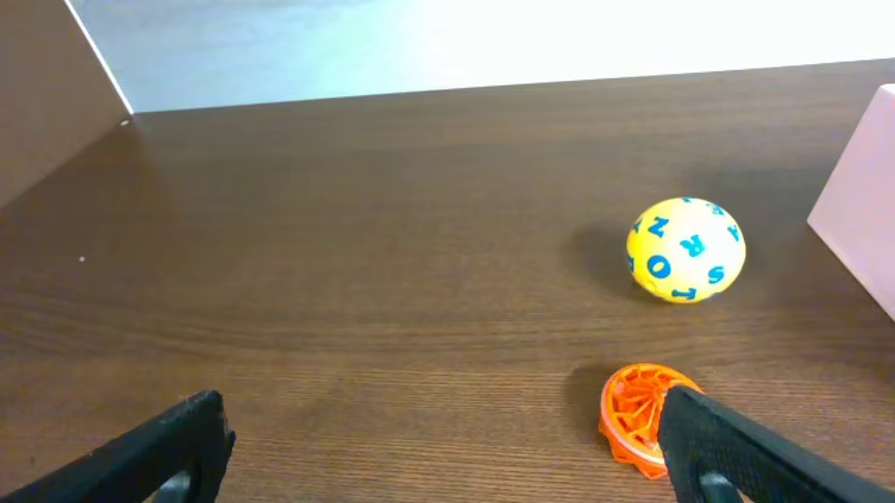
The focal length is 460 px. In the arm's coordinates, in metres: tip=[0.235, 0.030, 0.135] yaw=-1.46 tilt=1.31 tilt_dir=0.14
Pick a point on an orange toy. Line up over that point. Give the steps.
Orange toy: at (642, 414)
Spot straight below the gripper: below the picture
Offset right in the picture ≈ 0.080 m
Offset up in the picture ≈ 0.062 m
Picture right, in the arm's axes = (cos(yaw), sin(yaw)) = (cos(-1.46), sin(-1.46)) = (0.111, -0.994)
Picture up, in the arm's axes = (-sin(yaw), cos(yaw)) = (0.994, 0.111)
Move = offset right × picture right + offset up × picture up = 0.080 × (0.111, -0.994) + 0.062 × (0.994, 0.111) = (0.071, -0.073) m
New position = tip + move = (0.235, 0.030) + (0.071, -0.073) = (0.306, -0.043) m
Distance to move = √(0.071² + (-0.073)²) = 0.102 m
Lined up already (within 0.02 m)? 0.102 ≥ 0.02, so no
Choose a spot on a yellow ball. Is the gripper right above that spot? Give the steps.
Yellow ball: at (685, 249)
Spot straight below the gripper: below the picture
Offset right in the picture ≈ 0.125 m
Offset up in the picture ≈ 0.145 m
Picture right, in the arm's axes = (cos(yaw), sin(yaw)) = (cos(-1.46), sin(-1.46)) = (0.111, -0.994)
Picture up, in the arm's axes = (-sin(yaw), cos(yaw)) = (0.994, 0.111)
Move = offset right × picture right + offset up × picture up = 0.125 × (0.111, -0.994) + 0.145 × (0.994, 0.111) = (0.158, -0.108) m
New position = tip + move = (0.235, 0.030) + (0.158, -0.108) = (0.393, -0.078) m
Distance to move = √(0.158² + (-0.108)²) = 0.191 m
Lined up (within 0.02 m)? 0.191 ≥ 0.02, so no
